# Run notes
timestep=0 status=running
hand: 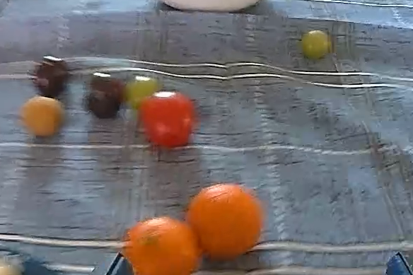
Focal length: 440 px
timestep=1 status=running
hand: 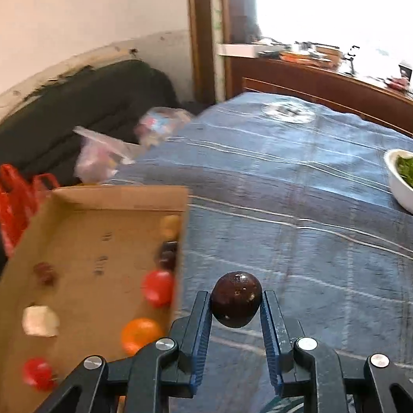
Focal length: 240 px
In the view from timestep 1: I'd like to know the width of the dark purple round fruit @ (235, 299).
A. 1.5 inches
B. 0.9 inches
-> B.
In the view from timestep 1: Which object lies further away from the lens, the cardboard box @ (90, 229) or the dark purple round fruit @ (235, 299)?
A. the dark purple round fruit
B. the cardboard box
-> B.
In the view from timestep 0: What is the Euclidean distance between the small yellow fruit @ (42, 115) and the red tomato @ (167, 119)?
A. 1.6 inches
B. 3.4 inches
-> B.
